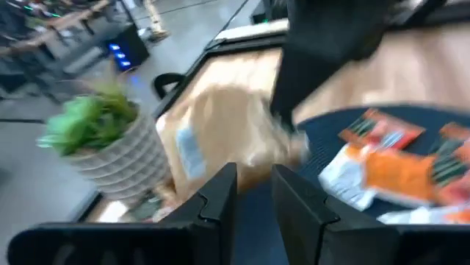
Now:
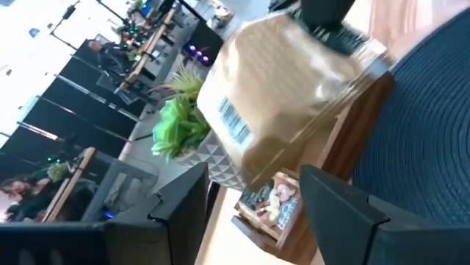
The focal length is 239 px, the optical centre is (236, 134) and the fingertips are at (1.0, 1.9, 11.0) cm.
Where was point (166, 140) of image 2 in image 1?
[65, 136]
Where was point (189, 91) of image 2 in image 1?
[108, 97]
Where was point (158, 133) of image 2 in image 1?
[56, 125]
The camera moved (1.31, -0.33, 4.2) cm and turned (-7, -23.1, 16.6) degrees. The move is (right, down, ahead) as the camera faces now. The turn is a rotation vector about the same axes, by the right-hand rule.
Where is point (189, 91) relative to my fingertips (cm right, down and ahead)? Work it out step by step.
Same point in image 1: (108, 97)
Lens distortion: small, but the parallax is too slight for a reliable depth
Estimated depth ~ 32.7 cm
Right of the camera = (x - centre x) * depth / focal length = (189 - 236) * 32.7 / 239 = -6.4 cm
Down from the camera = (y - centre y) * depth / focal length = (91 - 134) * 32.7 / 239 = -5.9 cm
From the fingertips = (right, down, depth) - fingertips = (-6.4, -5.9, 32.7) - (1.0, 1.9, 11.0) = (-7.4, -7.8, 21.7) cm
Would closing now pinch that exact spot? no
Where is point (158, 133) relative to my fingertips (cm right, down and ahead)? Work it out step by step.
Same point in image 1: (56, 125)
Lens distortion: small, but the parallax is too slight for a reliable depth
Estimated depth ~ 34.4 cm
Right of the camera ~ -11.4 cm
Down from the camera ~ -0.1 cm
From the fingertips = (right, down, depth) - fingertips = (-11.4, -0.1, 34.4) - (1.0, 1.9, 11.0) = (-12.4, -2.0, 23.4) cm
Would closing now pinch that exact spot? no
